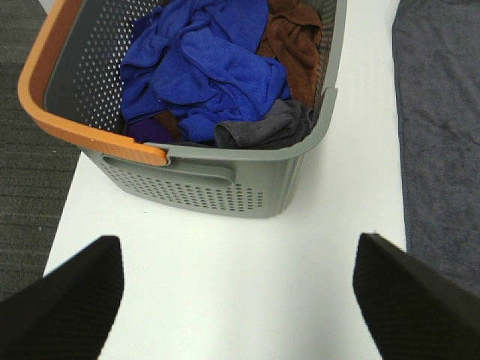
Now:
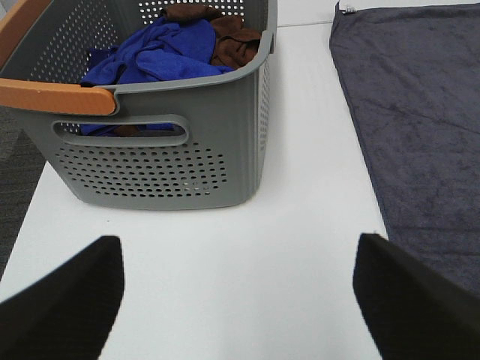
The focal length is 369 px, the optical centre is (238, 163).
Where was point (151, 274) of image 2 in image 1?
[181, 275]
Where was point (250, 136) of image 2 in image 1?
[292, 180]
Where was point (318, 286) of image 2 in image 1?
[332, 314]
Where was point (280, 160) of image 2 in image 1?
[316, 171]
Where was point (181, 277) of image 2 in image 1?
[208, 283]
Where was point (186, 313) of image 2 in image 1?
[210, 319]
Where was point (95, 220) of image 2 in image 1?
[133, 210]
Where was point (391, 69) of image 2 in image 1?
[454, 74]
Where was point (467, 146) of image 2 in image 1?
out of view
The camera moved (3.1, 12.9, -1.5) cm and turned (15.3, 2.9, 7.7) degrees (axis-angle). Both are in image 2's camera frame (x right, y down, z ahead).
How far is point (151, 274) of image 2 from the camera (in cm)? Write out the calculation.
Match in image 1: (181, 275)
Lens distortion: small
Corrected for the turn = (181, 275) rotated by (-15.3, -2.9, -7.7) degrees = (178, 406)
Shift in y = 406 − 274 = 132 px
Pixels from centre = 406 − 163 = 243 px
Depth = (focal length × move down − pixels from centre × move ahead) ÷ shift = (369 × 12.9 − 243 × (-1.5)) ÷ 132 = (4760.1 − (-364.5)) ÷ 132 = 5124.6 ÷ 132 = 38.8 cm
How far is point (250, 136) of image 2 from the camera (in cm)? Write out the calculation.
Match in image 1: (292, 180)
Lens distortion: small
Corrected for the turn = (292, 180) rotated by (-15.3, -2.9, -7.7) degrees = (284, 275)
Shift in y = 275 − 136 = 139 px
Pixels from centre = 275 − 163 = 112 px
Depth = (focal length × move down − pixels from centre × move ahead) ÷ shift = (369 × 12.9 − 112 × (-1.5)) ÷ 139 = (4760.1 − (-168)) ÷ 139 = 4928.1 ÷ 139 = 35.5 cm
